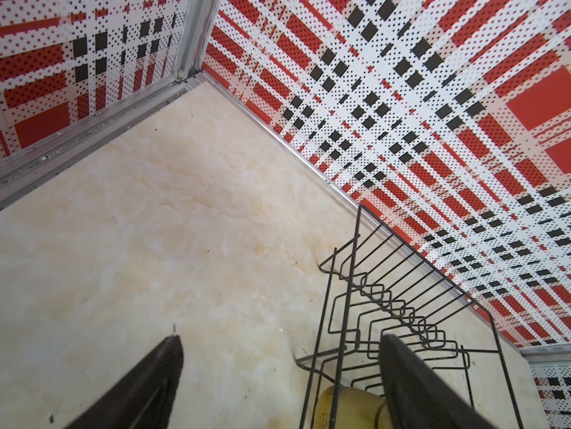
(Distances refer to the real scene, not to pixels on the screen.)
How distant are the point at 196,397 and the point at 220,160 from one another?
30.9 cm

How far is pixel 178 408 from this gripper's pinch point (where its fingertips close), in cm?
21.8

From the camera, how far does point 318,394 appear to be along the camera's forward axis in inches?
12.63

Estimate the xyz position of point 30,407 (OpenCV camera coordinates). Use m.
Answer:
(-0.202, 0.143, 0.187)

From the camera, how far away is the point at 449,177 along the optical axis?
0.52m

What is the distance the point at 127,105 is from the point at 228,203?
0.23m

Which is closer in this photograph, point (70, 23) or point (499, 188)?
point (70, 23)

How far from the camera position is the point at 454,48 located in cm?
38.0

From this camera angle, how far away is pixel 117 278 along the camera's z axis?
0.26 metres

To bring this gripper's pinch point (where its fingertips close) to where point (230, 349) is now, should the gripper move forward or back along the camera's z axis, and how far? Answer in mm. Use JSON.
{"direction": "forward", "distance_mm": 193}

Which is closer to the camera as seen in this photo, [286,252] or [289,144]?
[286,252]

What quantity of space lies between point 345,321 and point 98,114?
1.473 feet

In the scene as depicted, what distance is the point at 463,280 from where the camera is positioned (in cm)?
70.6

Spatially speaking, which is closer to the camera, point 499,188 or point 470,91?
point 470,91

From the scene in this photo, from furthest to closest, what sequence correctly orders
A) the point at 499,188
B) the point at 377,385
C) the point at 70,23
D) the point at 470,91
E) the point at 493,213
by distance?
the point at 493,213, the point at 499,188, the point at 470,91, the point at 377,385, the point at 70,23

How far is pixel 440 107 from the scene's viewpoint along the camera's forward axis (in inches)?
17.36

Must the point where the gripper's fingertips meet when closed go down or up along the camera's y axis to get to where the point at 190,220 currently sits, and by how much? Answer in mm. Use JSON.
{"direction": "up", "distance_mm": 42}

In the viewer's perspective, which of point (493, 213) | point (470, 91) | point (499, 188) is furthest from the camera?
point (493, 213)

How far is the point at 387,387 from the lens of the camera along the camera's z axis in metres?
0.09

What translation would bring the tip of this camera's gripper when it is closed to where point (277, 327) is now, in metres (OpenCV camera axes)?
(-0.009, 0.095, 0.238)

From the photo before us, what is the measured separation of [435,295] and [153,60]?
2.529 feet

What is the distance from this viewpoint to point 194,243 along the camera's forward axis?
321 millimetres

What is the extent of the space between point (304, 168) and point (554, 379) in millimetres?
915

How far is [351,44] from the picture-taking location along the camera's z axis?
0.42 m

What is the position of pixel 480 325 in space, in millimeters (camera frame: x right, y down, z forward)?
(520, 276, 656)

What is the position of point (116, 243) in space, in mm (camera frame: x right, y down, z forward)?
(-193, 31, 270)

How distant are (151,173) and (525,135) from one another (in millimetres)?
619
